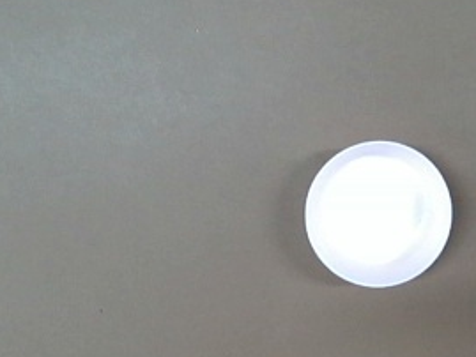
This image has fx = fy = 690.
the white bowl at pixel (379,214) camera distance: 59.3 cm
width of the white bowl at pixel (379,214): 12.6 cm
